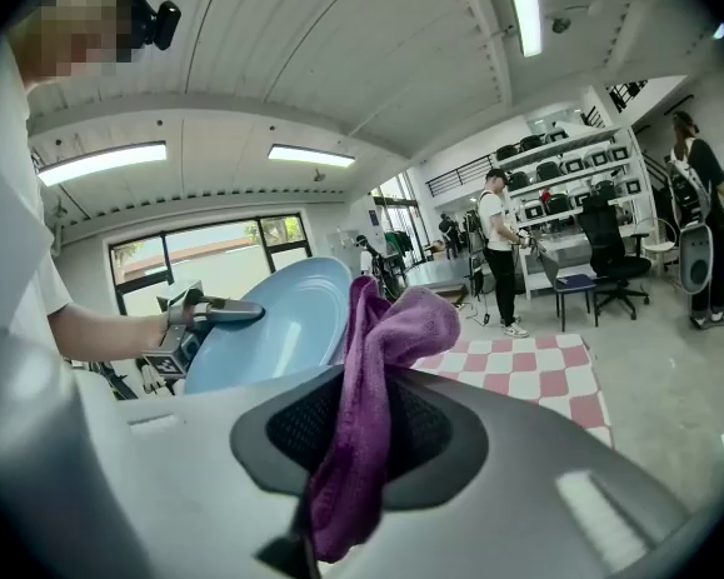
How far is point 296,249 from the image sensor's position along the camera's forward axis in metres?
3.804

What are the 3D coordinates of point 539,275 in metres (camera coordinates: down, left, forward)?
(-0.139, -2.351, 1.954)

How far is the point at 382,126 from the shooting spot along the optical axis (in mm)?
2127

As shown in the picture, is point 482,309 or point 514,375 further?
point 482,309

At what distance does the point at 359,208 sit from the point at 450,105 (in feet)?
10.381

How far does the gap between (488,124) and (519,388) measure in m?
3.565

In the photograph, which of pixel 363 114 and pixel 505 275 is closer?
pixel 505 275

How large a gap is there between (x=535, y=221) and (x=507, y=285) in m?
1.082

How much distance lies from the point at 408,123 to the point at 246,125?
7.094 feet

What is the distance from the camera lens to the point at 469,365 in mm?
488

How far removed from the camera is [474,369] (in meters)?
0.462

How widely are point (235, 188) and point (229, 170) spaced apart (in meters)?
0.542

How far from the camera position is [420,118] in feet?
6.713

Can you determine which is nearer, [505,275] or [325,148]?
[505,275]

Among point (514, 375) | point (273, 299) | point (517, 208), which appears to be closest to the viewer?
point (273, 299)

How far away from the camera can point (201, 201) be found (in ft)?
7.542

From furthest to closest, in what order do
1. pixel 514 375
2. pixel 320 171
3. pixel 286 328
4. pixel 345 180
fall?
pixel 345 180 > pixel 320 171 > pixel 514 375 > pixel 286 328

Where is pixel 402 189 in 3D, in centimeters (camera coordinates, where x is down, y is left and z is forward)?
(-327.2, -131.5, 563.5)

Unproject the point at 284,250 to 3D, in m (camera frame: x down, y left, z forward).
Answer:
(-0.767, 1.566, 3.612)

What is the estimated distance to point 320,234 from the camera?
3.876 m

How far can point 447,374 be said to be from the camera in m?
0.492

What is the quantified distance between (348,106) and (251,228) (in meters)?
2.662

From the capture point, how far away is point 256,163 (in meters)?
2.127
